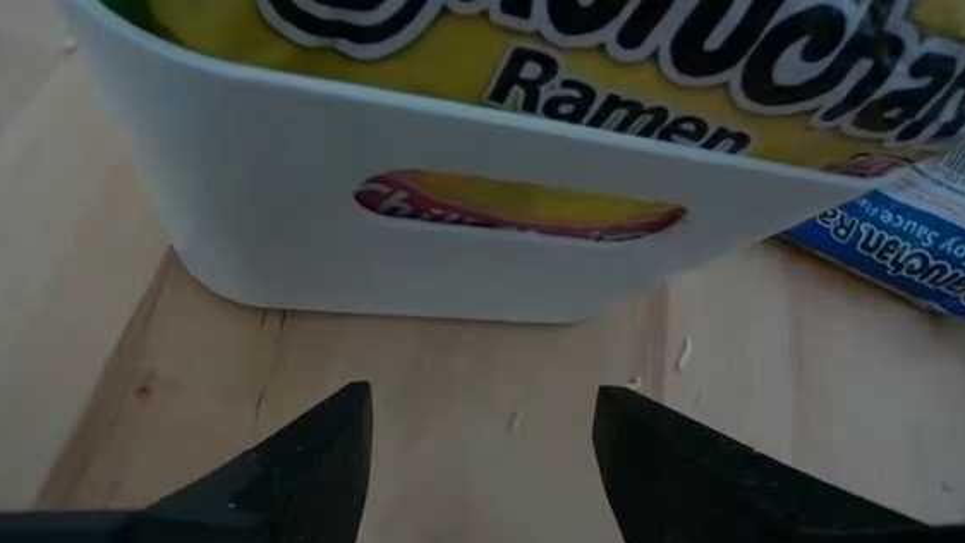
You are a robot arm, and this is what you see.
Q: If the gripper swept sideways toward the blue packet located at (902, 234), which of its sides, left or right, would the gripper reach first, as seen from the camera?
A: left
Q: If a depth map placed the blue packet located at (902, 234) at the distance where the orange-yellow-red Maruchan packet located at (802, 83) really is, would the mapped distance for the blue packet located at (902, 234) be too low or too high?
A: too low
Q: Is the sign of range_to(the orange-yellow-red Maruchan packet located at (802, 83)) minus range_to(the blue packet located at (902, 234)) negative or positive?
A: negative
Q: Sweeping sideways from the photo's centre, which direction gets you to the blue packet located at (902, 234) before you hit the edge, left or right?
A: right
